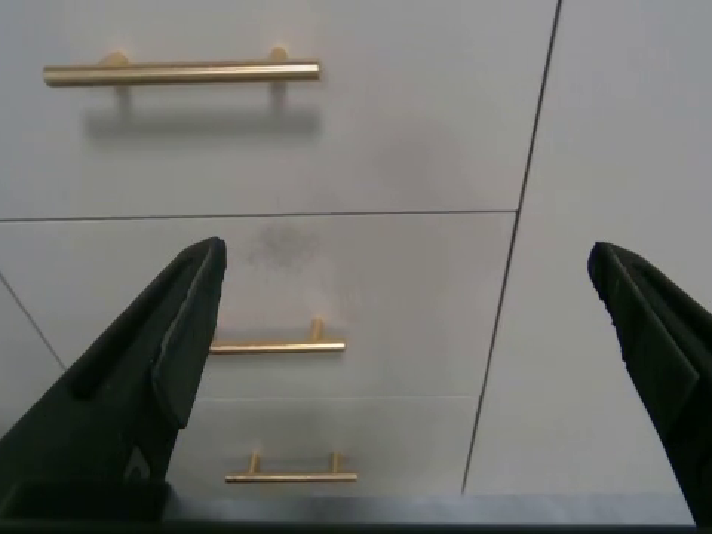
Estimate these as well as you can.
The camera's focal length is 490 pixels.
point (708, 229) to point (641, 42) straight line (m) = 0.177
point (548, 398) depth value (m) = 0.520
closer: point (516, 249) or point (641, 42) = point (641, 42)
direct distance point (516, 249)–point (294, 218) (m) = 0.175
